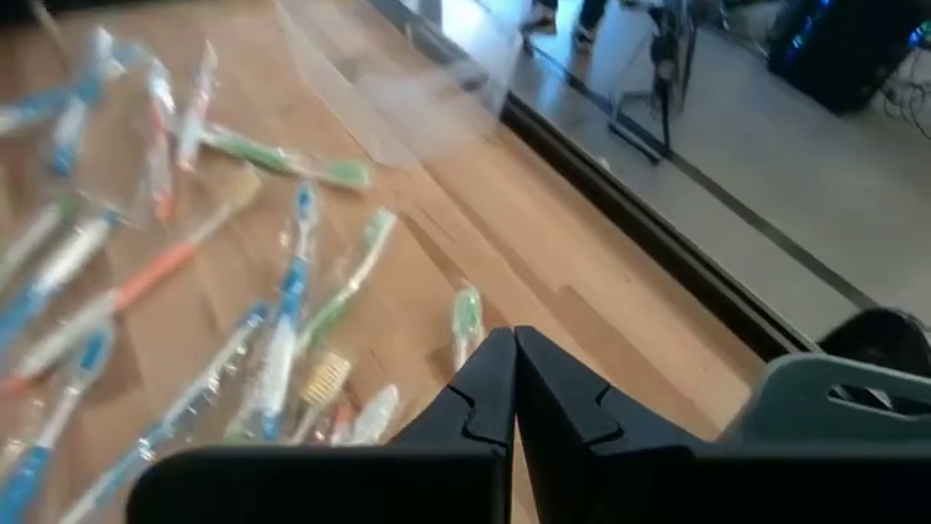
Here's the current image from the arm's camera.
What advance is still needed to bring the fingertips level with the toothbrush near <21, 488>?
(A) 48.2 cm
(B) 12.6 cm
(C) 6.4 cm
(D) 24.6 cm
Answer:
(C)
does the gripper need to shift right to line up with the toothbrush near <21, 488>
(A) No
(B) Yes
Answer:
(A)
